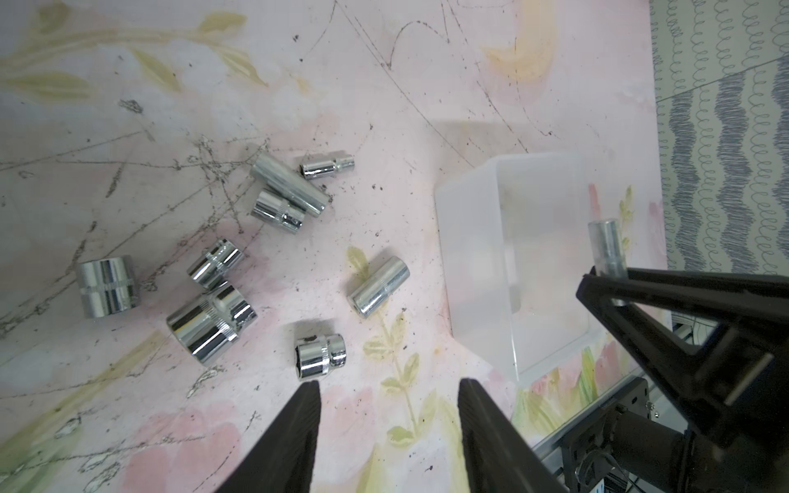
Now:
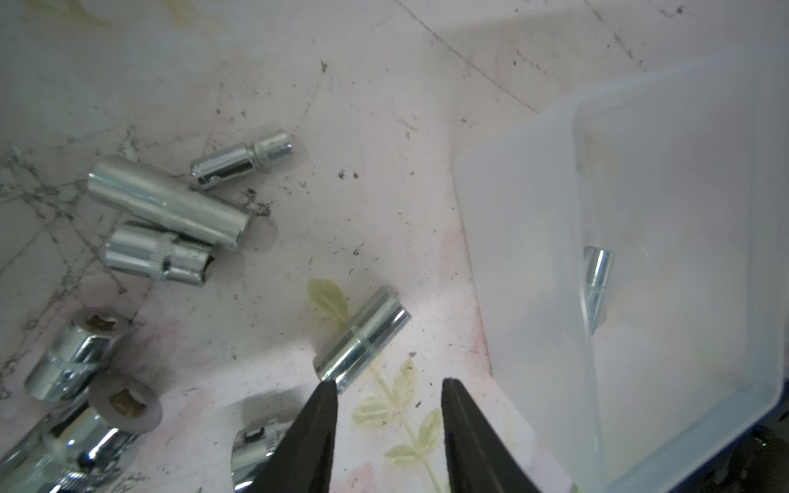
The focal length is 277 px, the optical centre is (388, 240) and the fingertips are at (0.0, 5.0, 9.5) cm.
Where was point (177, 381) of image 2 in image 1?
[259, 300]
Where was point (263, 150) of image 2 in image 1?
[340, 163]
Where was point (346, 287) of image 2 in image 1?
[369, 255]
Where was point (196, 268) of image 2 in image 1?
[298, 222]
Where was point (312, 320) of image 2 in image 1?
[347, 274]
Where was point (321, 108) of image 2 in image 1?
[367, 148]
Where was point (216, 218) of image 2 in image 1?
[312, 196]
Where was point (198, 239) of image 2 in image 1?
[300, 207]
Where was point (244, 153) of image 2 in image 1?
[330, 163]
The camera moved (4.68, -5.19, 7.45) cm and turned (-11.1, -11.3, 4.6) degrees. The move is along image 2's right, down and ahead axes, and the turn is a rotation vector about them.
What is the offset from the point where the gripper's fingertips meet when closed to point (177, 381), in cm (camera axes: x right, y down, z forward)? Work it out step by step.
In image 1: (259, 300)
Lens distortion: small
Corrected for the turn = (259, 300) rotated by (11.1, 11.3, -4.6) degrees = (326, 250)
Parallax in x = 326 − 177 = 149 px
Pixels from centre = 326 − 388 = -62 px
Depth = (focal length × move right − pixels from centre × move ahead) ÷ parallax = (277 × 4.68 − (-62) × 7.45) ÷ 149 = (1296.36 − (-461.9)) ÷ 149 = 1758.26 ÷ 149 = 11.8 cm
Right of the camera ≈ -9.0 cm
Down from the camera ≈ 5.7 cm
From the fingertips = (right, down, depth) − fingertips = (-9.0, 5.7, 11.8) − (0.0, 5.0, 9.5) = (-9.0, 0.7, 2.3) cm
Between the fingers? no
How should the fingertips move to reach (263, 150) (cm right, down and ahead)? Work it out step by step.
In image 1: (340, 163)
Lens distortion: small
Corrected for the turn = (340, 163) rotated by (11.1, 11.3, -4.6) degrees = (385, 105)
Parallax in x = 385 − 263 = 122 px
Pixels from centre = 385 − 388 = -3 px
Depth = (focal length × move right − pixels from centre × move ahead) ÷ parallax = (277 × 4.68 − (-3) × 7.45) ÷ 122 = (1296.36 − (-22.35)) ÷ 122 = 1318.71 ÷ 122 = 10.8 cm
Right of the camera ≈ -4.9 cm
Down from the camera ≈ -3.3 cm
From the fingertips = (right, down, depth) − fingertips = (-4.9, -3.3, 10.8) − (0.0, 5.0, 9.5) = (-4.9, -8.3, 1.3) cm
Between the fingers? no
